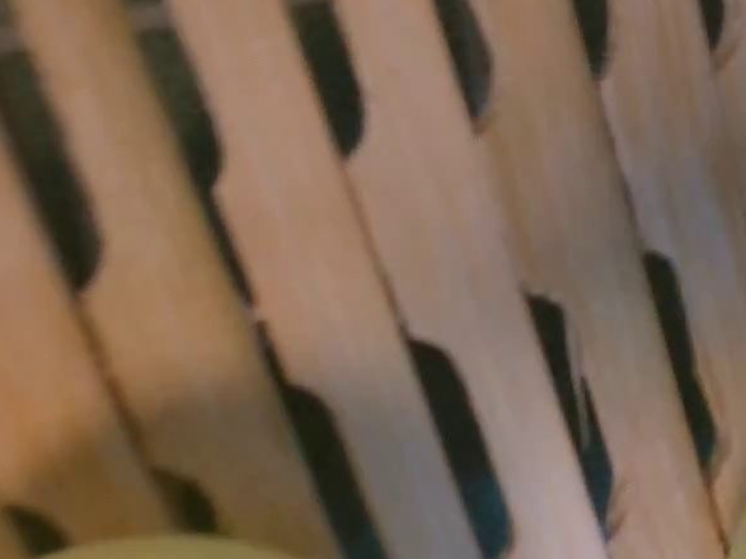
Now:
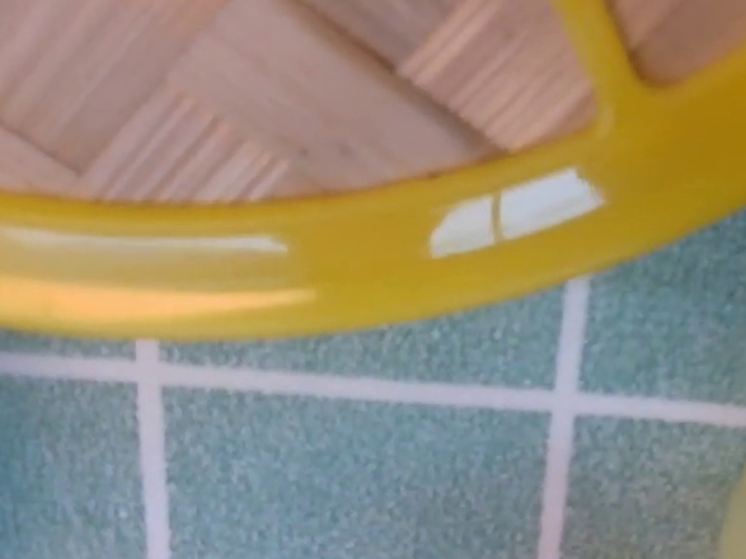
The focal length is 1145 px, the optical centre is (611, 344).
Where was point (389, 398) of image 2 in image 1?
out of view
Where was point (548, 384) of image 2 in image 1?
out of view
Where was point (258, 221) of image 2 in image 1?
out of view
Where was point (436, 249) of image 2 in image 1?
out of view
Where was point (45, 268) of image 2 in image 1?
out of view
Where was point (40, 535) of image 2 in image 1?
out of view
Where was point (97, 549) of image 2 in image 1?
out of view
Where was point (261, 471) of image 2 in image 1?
out of view
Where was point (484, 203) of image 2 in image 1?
out of view
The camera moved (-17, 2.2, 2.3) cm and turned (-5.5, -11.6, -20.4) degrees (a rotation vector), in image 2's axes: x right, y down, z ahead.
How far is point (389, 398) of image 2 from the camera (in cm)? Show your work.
Match in image 1: out of view, so can't triangulate
Estimated depth ≈ 13.2 cm
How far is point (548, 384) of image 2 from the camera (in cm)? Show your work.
Match in image 1: out of view, so can't triangulate
Estimated depth ≈ 13.3 cm
